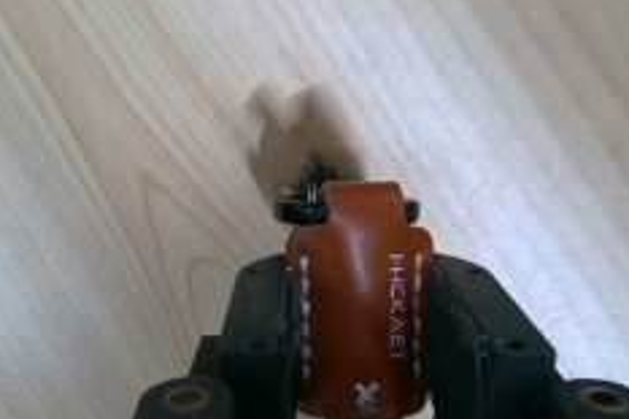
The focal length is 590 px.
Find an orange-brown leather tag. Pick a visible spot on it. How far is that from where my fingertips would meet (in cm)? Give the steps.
Where the fingertips would meet: pixel (355, 304), depth ≈ 11.2 cm
Orange-brown leather tag: pixel (360, 258), depth ≈ 9.4 cm
Ahead = object depth - fingertip depth = 9.4 - 11.2 = -1.8 cm
Right of the fingertips ≈ -0.1 cm
Down from the fingertips ≈ -0.8 cm
Total distance = √(ahead² + right² + down²) = √((-1.8)² + (-0.1)² + (-0.8)²) = 2.0 cm
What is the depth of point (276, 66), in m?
0.177
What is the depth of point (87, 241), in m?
0.179
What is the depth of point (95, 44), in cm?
17.9
